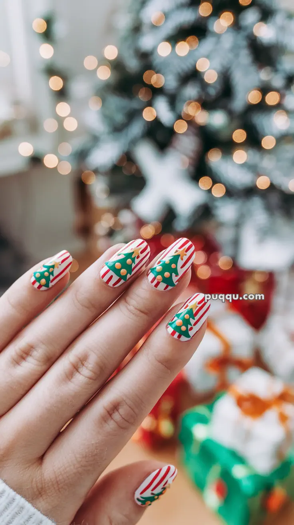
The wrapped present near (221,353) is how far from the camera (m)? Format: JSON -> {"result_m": 0.901}
